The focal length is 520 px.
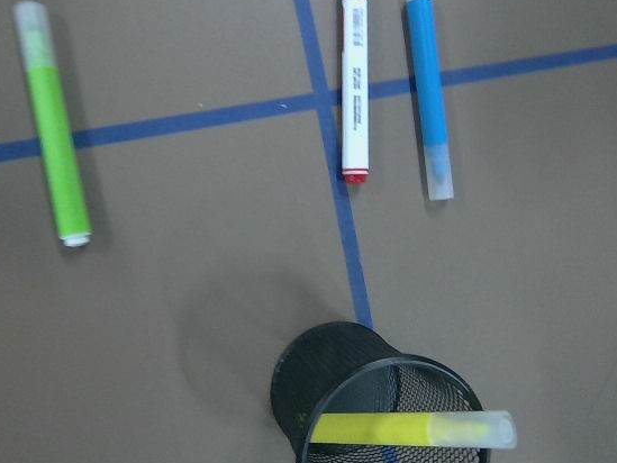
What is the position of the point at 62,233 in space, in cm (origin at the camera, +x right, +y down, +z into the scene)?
(-13.3, 0.1, 27.7)

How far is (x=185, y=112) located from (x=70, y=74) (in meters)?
0.07

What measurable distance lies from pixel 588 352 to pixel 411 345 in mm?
132

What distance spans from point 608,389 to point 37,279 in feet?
1.25

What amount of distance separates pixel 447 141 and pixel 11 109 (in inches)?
10.27

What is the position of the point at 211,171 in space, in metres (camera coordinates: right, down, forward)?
(-0.057, -0.036, 0.307)

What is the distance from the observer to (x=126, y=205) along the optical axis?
29.6 centimetres

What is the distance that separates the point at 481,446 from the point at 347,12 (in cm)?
24.6

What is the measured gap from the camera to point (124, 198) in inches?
11.65

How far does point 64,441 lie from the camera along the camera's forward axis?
0.29m

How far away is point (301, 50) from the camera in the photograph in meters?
0.32

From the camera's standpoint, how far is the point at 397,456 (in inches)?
12.14

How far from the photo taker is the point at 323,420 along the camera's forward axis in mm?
284

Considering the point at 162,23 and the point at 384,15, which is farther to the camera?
the point at 384,15

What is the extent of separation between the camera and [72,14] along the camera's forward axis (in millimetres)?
287

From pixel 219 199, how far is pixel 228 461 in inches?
6.14

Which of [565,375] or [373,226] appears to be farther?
[565,375]

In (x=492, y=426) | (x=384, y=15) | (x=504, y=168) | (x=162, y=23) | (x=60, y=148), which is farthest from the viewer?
(x=504, y=168)

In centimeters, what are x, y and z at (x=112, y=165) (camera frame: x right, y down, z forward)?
(-11.2, -3.8, 29.4)

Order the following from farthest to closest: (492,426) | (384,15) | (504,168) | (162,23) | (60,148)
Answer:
(504,168), (384,15), (162,23), (60,148), (492,426)

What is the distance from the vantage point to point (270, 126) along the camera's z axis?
31.4cm

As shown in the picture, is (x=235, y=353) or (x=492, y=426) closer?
(x=492, y=426)

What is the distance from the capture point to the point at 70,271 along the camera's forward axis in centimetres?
29.0
